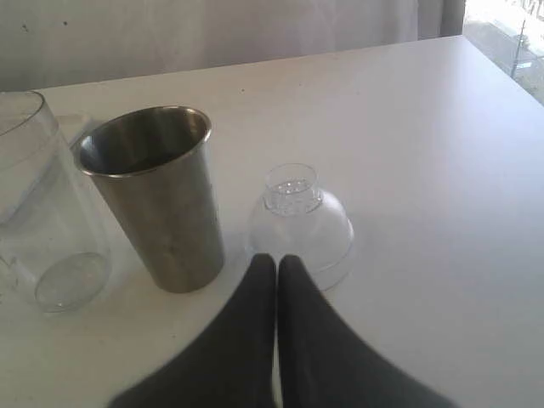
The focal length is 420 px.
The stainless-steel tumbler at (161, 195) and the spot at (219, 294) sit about 10.7 centimeters from each other.
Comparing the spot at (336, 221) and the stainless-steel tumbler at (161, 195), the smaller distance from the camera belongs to the stainless-steel tumbler at (161, 195).
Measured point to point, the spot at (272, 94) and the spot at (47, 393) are 46.0 centimeters apart.
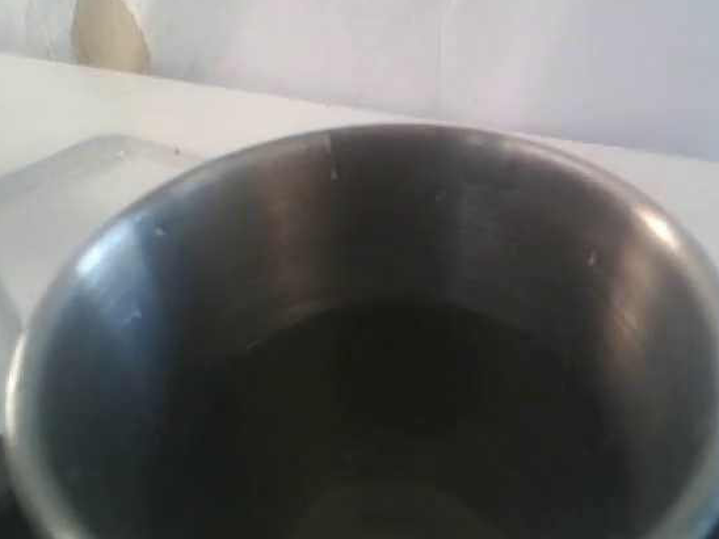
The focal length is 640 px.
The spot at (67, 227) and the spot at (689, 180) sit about 42.4 centimeters from each other.
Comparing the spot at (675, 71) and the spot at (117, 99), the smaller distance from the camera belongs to the spot at (675, 71).
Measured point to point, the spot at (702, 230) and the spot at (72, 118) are 53.0 centimeters apart.
